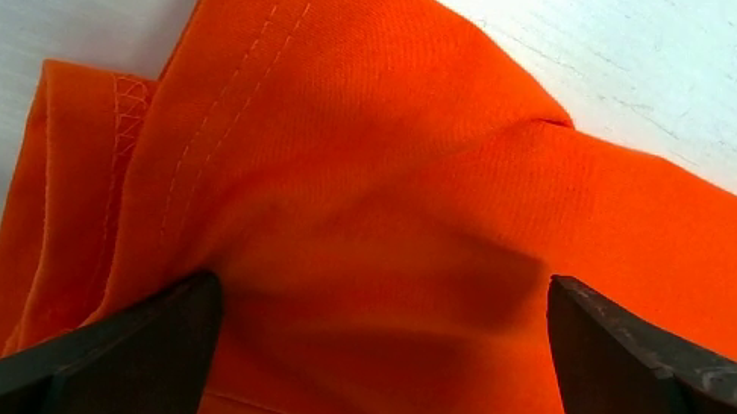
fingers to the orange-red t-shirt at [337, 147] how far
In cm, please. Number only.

3.7

